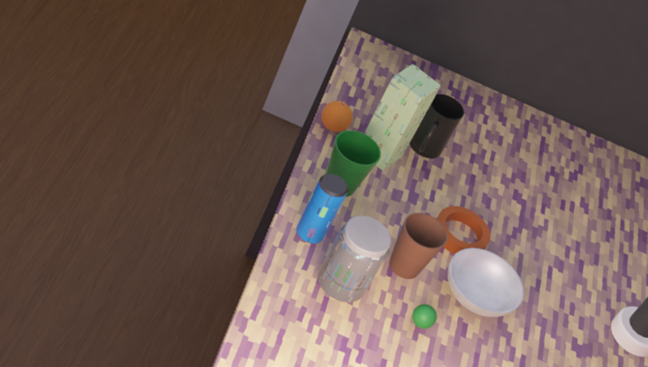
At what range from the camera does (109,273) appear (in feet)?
9.239

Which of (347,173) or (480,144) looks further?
(480,144)

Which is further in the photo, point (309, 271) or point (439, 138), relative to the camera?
point (439, 138)

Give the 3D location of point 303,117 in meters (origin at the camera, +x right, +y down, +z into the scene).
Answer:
(-0.063, -0.205, 3.422)

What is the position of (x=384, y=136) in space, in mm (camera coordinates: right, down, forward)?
(117, -90, 2114)

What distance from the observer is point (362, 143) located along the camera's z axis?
6.765 ft

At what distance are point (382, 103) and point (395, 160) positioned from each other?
0.479 feet

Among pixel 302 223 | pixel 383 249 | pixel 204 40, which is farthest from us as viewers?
pixel 204 40

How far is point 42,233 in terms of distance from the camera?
2.831 m

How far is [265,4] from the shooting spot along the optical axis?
3.835 meters

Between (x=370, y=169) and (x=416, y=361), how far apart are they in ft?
1.213

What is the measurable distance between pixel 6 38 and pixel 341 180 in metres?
1.748

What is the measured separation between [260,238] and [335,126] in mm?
862

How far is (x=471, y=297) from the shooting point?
6.546 feet

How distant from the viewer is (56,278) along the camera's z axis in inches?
108.27

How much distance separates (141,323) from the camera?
2743 millimetres

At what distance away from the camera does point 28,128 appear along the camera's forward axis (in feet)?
10.049

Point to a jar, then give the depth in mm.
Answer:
[354, 258], 1807 mm
